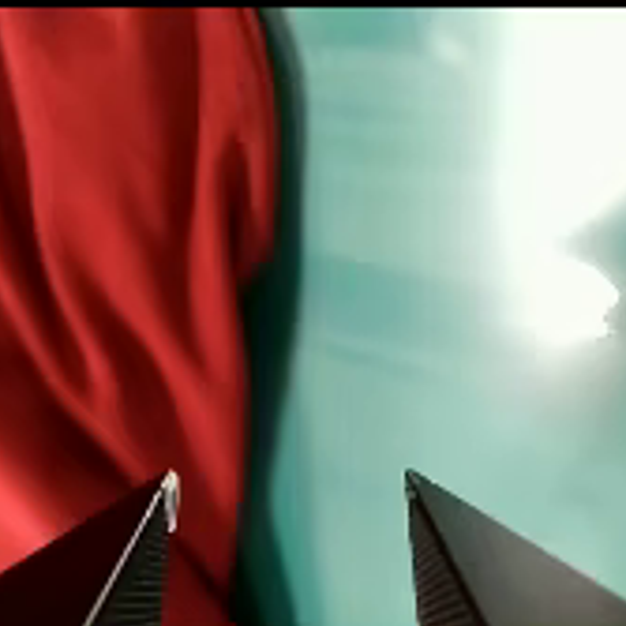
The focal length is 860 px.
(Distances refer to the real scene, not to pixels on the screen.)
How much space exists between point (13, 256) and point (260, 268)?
0.097 m

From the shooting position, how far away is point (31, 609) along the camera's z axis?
0.104 meters

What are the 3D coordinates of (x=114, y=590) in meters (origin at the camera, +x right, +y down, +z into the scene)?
(-0.028, 0.039, 0.118)

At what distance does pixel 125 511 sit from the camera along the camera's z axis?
0.462ft

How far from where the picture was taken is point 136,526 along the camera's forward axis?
0.134 m

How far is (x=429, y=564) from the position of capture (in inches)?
6.26

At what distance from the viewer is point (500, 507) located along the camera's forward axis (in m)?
0.219

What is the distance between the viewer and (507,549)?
0.134m

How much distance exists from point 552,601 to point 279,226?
0.448 feet

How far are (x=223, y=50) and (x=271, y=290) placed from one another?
0.064 m

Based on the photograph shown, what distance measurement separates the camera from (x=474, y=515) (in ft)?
0.487

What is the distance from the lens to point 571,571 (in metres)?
0.128

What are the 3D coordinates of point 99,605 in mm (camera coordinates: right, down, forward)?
(-29, 39, 112)

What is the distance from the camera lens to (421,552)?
0.535ft

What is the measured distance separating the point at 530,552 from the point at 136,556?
61 millimetres

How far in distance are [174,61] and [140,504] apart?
0.128 meters

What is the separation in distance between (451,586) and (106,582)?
0.195ft

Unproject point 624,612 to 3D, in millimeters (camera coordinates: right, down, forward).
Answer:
(41, 40, 115)
